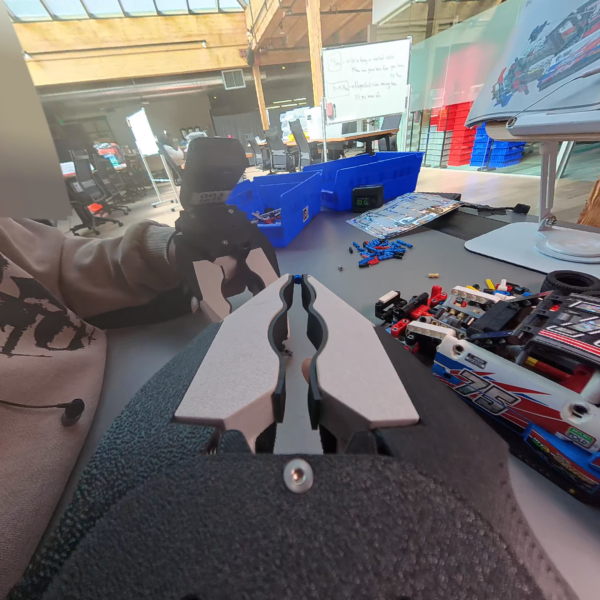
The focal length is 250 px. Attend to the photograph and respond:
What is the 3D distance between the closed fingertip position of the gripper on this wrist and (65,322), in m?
0.287

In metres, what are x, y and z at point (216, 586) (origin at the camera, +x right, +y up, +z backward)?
(-0.012, -0.043, -0.037)

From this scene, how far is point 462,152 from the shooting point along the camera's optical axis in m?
4.353

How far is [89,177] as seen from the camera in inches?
146.02

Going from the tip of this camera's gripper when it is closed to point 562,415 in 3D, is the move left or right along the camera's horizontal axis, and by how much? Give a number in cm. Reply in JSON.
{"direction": "right", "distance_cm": 14.8}

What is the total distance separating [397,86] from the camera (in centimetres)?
262.6

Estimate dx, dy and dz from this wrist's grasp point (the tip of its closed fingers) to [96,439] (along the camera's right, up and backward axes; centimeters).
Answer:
(-17.3, -13.3, -6.2)

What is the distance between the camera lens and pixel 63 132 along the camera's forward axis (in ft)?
16.018

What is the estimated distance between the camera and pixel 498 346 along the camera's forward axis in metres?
0.175

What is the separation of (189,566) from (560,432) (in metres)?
0.200

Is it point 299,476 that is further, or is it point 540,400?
point 540,400

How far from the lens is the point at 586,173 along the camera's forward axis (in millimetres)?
3009

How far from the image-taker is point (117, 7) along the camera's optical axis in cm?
472.0

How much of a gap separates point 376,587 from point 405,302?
27.6 centimetres

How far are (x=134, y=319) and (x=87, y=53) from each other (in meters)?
7.671

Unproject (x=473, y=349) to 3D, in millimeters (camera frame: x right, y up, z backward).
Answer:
(123, -35, -178)

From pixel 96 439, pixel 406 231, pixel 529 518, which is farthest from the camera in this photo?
pixel 406 231

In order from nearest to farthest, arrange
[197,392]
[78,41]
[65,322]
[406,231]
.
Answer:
1. [197,392]
2. [65,322]
3. [406,231]
4. [78,41]

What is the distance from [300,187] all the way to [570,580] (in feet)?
1.873

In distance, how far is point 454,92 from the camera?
387.7 centimetres

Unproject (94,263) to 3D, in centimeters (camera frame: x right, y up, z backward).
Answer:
(-26.9, 4.8, -33.0)

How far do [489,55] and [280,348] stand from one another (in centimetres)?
520.6

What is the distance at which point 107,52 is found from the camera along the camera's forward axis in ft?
16.357

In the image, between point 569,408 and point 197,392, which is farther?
point 569,408

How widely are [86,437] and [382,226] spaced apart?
544 millimetres

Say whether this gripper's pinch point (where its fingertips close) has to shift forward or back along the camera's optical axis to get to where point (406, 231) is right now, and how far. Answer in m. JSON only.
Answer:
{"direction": "forward", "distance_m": 0.331}
